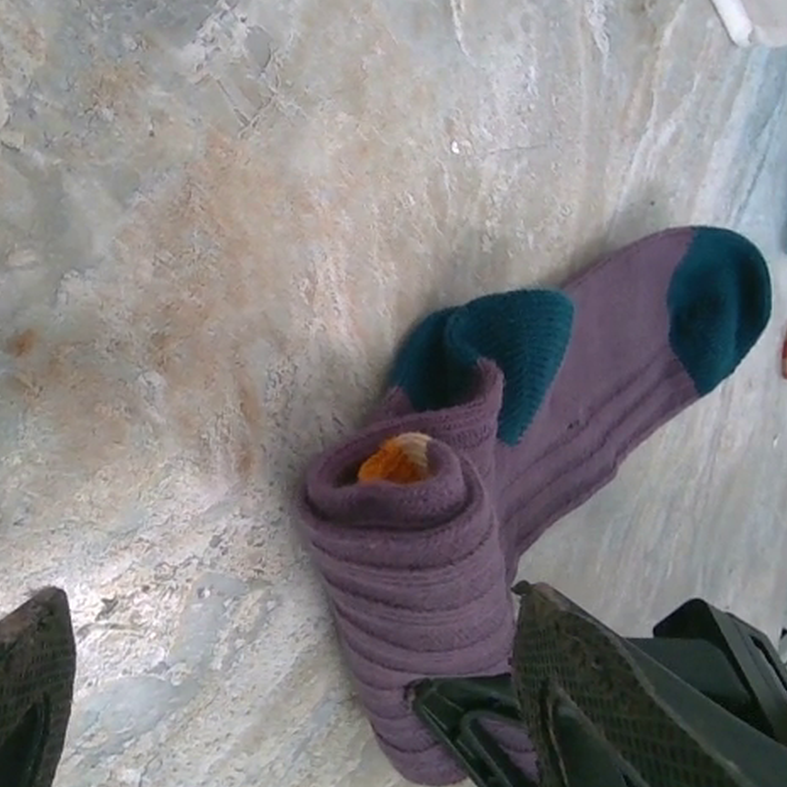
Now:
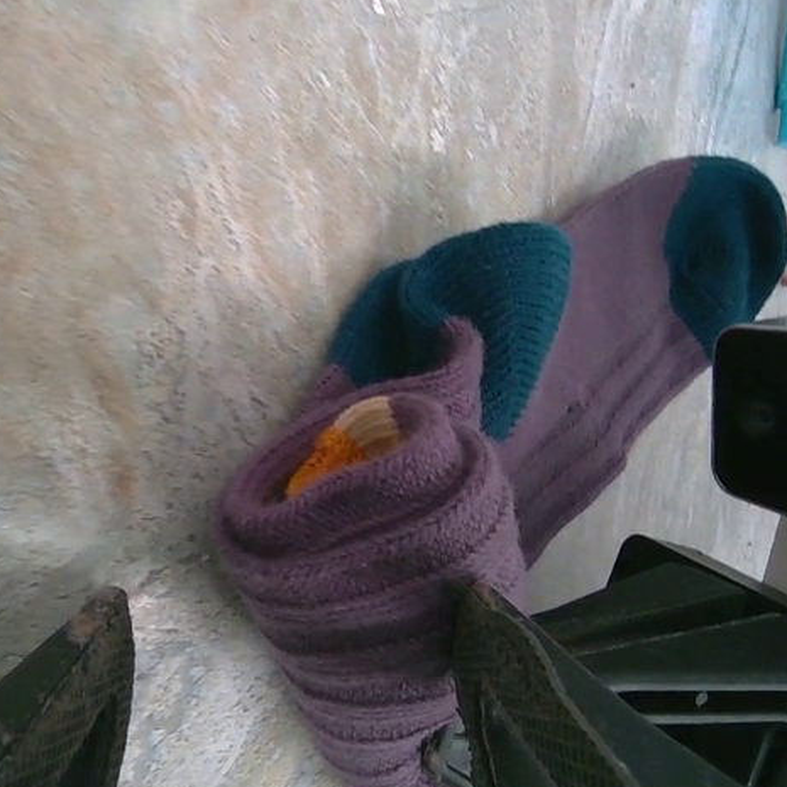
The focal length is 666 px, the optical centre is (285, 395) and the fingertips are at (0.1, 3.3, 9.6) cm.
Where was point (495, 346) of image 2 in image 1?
[512, 376]
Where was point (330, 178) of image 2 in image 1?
[406, 269]
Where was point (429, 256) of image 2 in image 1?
[467, 308]
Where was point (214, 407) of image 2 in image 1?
[308, 420]
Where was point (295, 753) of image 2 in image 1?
[325, 683]
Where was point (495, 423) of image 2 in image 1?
[507, 433]
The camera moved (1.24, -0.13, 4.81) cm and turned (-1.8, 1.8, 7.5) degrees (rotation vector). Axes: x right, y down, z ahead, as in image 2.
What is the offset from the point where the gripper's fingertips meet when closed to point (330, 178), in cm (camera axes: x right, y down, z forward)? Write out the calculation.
Same point in image 1: (406, 269)
Lens distortion: small
Corrected for the turn = (406, 269) rotated by (1.8, -1.8, -7.5) degrees = (366, 234)
Shift in y = 234 - 178 = 56 px
Pixels from centre = 234 - 395 = -161 px
Depth = (focal length * move down - pixels from centre * move ahead) / shift = (666 * (-0.13) - (-161) * 4.81) / 56 = (-86.58 - (-774.41)) / 56 = 687.83 / 56 = 12.3 cm
Right of the camera = (x - centre x) * depth / focal length = (330 - 285) * 12.3 / 666 = 0.8 cm
Down from the camera = (y - centre y) * depth / focal length = (178 - 395) * 12.3 / 666 = -4.0 cm
Offset = (right, down, depth) - fingertips = (0.8, -4.0, 12.3) - (0.1, 3.3, 9.6) = (0.7, -7.3, 2.7) cm
Between the fingers? no
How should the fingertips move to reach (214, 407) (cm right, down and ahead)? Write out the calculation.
Same point in image 1: (308, 420)
Lens distortion: small
Corrected for the turn = (308, 420) rotated by (1.8, -1.8, -7.5) degrees = (289, 397)
Shift in x = 289 - 214 = 75 px
Pixels from centre = 289 - 285 = 4 px
Depth = (focal length * move right - pixels from centre * move ahead) / shift = (666 * 1.24 - 4 * 4.81) / 75 = (825.84 - 19.24) / 75 = 806.6 / 75 = 10.8 cm
Right of the camera = (x - centre x) * depth / focal length = (214 - 285) * 10.8 / 666 = -1.2 cm
Down from the camera = (y - centre y) * depth / focal length = (407 - 395) * 10.8 / 666 = 0.2 cm
Offset = (right, down, depth) - fingertips = (-1.2, 0.2, 10.8) - (0.1, 3.3, 9.6) = (-1.3, -3.1, 1.2) cm
Between the fingers? no
